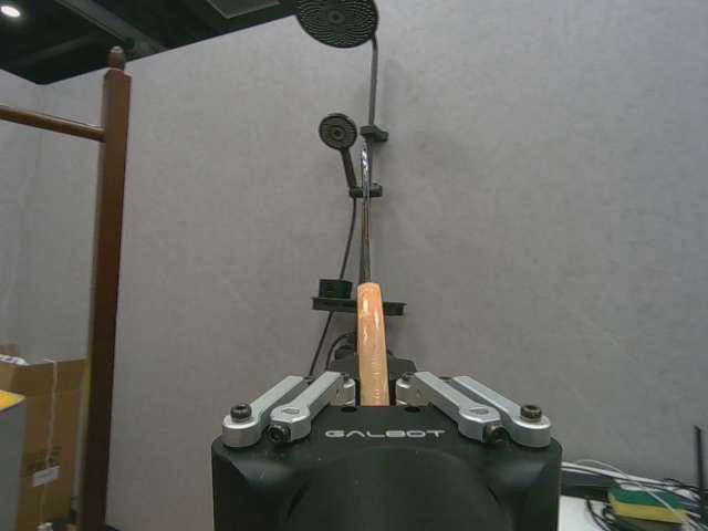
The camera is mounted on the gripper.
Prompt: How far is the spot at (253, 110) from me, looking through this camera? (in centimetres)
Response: ~167.5 centimetres

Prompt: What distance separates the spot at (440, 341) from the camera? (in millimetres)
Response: ~1295 millimetres

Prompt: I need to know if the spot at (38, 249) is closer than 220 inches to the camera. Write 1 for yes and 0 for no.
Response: 1

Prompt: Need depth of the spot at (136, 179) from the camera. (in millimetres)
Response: ~1958 millimetres

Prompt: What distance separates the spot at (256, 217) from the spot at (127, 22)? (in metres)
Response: ~3.466 metres

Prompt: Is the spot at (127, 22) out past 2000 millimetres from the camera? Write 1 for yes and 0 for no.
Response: 1

